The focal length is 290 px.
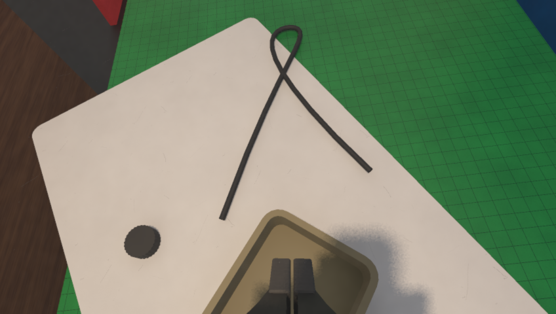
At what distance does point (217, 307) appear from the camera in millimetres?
246

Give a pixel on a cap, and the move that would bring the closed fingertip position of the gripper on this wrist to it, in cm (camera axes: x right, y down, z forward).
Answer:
[142, 242], offset (-14.3, 4.7, 19.3)

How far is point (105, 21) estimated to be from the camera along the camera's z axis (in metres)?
1.53

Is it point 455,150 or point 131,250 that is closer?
point 131,250

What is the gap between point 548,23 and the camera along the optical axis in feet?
1.71

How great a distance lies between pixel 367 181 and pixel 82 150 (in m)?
0.35

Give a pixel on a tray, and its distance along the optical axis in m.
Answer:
(292,240), 0.291 m

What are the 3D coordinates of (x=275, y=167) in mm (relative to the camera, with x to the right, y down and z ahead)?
(-3, 12, 333)

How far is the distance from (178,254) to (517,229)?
0.34 meters

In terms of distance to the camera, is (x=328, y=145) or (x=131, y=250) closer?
(x=131, y=250)

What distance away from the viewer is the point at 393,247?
0.28m

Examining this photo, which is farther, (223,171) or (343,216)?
(223,171)

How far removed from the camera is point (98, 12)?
61.94 inches

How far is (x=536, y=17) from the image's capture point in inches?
21.41

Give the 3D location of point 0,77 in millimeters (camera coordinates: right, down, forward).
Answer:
(-527, -151, 548)

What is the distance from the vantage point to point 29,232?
568 mm

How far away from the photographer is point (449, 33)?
403 mm

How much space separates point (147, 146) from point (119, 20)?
152.0 centimetres

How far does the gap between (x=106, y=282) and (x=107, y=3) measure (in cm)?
161.4
